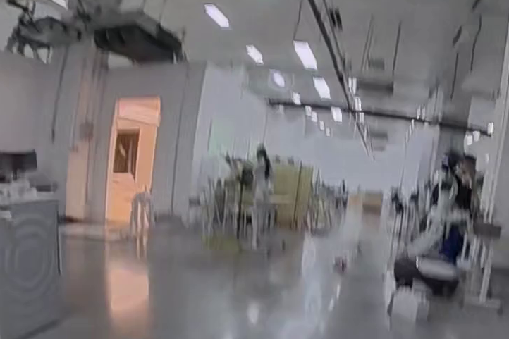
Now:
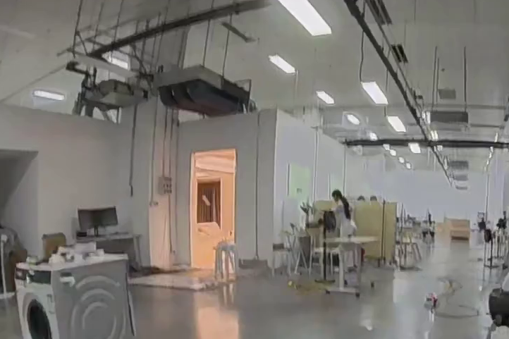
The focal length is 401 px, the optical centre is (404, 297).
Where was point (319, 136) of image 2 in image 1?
[244, 93]
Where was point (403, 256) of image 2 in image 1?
[314, 220]
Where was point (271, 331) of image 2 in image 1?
[182, 285]
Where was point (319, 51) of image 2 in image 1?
[257, 7]
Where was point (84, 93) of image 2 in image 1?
[19, 29]
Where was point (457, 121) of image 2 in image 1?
[382, 92]
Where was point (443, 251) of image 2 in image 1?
[354, 220]
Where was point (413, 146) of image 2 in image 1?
[335, 112]
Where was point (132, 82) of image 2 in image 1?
[68, 22]
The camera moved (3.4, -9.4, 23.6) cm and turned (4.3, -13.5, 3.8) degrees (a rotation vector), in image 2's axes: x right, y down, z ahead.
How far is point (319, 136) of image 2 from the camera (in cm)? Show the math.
Match in image 1: (244, 93)
Lens distortion: too large to triangulate
Depth by eye ~ 725.7 cm
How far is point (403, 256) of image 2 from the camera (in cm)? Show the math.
Match in image 1: (314, 220)
Lens distortion: small
Without the rotation = (314, 220) rotated by (-4.3, 13.5, -3.8) degrees = (407, 255)
Disparity in x = 407 - 403 = 4 px, too small to triangulate
Depth by eye ~ 712.0 cm
